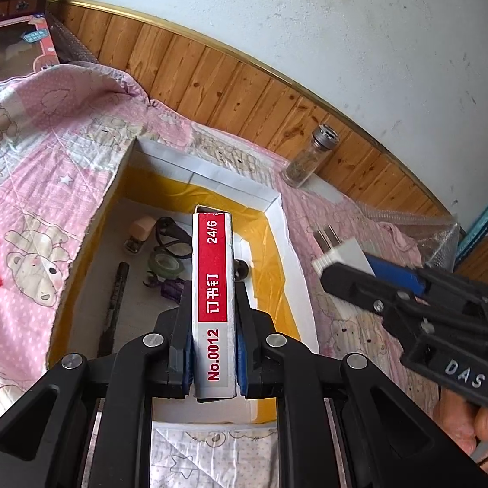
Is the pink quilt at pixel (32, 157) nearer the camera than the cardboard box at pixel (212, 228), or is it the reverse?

The cardboard box.

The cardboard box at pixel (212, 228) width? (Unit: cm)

1.4 cm.

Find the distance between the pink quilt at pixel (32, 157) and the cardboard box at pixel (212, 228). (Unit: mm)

422 mm.

